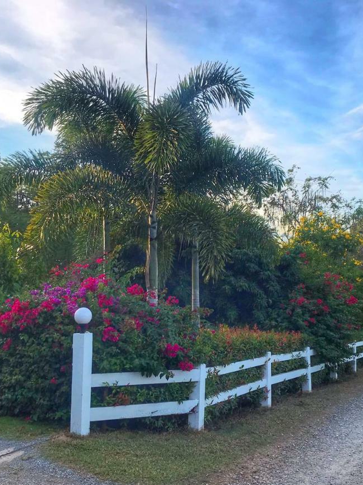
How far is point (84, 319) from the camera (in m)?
6.059
